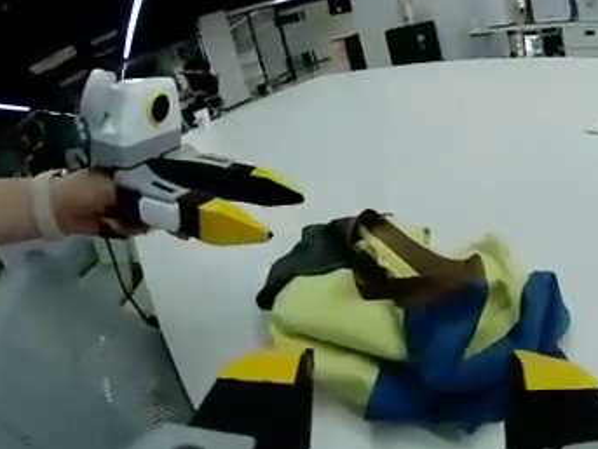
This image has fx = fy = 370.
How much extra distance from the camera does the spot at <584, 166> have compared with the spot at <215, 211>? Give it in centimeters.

About 10.0 centimeters.

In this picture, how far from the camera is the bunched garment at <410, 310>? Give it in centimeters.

About 20.0 centimeters.

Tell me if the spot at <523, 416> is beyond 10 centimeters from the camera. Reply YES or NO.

NO.

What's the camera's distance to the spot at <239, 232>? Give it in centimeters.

About 22.6 centimeters.

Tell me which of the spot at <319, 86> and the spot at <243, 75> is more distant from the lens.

The spot at <243, 75>.

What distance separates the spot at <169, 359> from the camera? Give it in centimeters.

About 33.7 centimeters.

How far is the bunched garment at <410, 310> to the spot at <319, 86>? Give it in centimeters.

About 149.2 centimeters.

